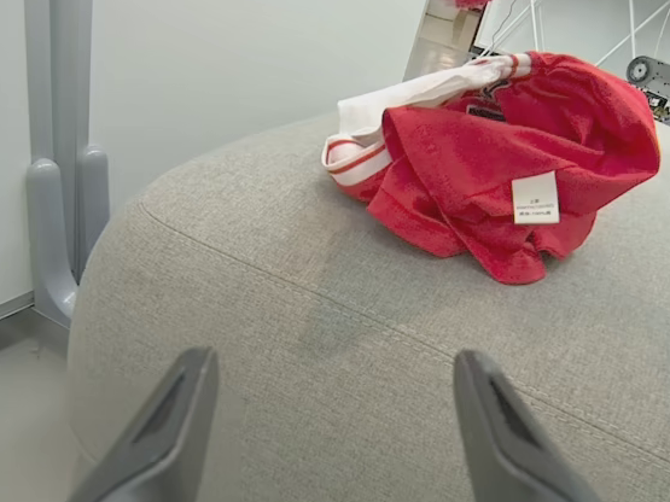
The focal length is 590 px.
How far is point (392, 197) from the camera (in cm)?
35.5
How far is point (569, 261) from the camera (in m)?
0.389
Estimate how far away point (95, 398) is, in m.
0.429
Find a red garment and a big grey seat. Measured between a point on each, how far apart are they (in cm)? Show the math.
Red garment: at (561, 122), depth ≈ 36.6 cm
Big grey seat: at (658, 351), depth ≈ 33.6 cm
Gap across the image ≈ 14.9 cm
Depth gap = 36.6 - 33.6 = 3.0 cm
Distance = √(gap across the image² + depth gap²) = √(14.9² + 3.0²) = 15.2 cm
